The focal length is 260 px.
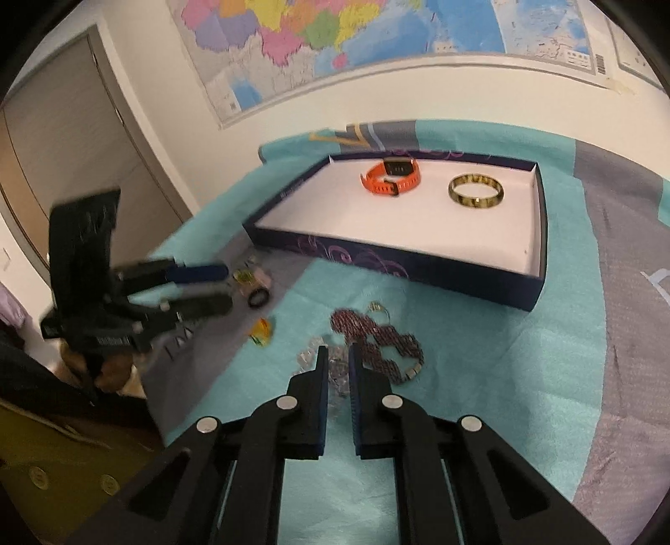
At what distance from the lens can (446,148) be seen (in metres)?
0.33

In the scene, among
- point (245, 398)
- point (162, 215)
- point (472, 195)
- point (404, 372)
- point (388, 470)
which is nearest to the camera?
point (388, 470)

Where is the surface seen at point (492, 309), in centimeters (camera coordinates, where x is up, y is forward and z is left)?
(-1.3, 14.7, -10.3)

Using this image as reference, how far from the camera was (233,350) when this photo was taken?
19.9 cm

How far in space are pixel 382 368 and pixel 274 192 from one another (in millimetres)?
357

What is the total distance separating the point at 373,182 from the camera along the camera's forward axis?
0.27 meters

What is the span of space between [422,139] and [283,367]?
0.38 m

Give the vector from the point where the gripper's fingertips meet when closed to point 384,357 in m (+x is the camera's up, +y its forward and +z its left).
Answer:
(-0.006, 0.026, -0.029)

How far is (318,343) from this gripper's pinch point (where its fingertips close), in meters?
0.05

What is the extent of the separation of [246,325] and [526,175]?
0.33m

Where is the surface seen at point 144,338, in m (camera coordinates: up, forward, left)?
(-0.029, 0.123, 0.117)

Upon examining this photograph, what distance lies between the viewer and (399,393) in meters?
0.14

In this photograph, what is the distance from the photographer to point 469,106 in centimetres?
27.0

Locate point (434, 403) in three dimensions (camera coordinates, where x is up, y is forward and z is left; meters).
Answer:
(-0.062, 0.124, -0.054)

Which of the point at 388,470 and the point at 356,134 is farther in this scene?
the point at 356,134

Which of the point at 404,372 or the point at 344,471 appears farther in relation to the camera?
the point at 404,372

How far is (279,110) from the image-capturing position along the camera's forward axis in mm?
484

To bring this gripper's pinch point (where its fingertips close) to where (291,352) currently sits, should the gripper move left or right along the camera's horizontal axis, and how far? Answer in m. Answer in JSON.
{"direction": "left", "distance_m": 0.034}

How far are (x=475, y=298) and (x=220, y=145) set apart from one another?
2.969 feet

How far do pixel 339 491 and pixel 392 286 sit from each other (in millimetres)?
144

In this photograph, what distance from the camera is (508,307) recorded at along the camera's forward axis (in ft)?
0.47

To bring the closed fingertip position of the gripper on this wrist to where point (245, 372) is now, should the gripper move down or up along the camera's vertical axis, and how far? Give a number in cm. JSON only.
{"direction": "down", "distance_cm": 2.6}

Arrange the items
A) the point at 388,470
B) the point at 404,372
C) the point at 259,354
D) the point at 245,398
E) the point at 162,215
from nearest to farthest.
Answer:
1. the point at 388,470
2. the point at 404,372
3. the point at 245,398
4. the point at 259,354
5. the point at 162,215

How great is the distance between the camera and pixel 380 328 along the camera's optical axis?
16.9 cm

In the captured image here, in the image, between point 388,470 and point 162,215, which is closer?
point 388,470

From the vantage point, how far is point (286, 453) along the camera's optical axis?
6.1 centimetres

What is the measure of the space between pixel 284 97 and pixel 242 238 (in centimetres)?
37.8
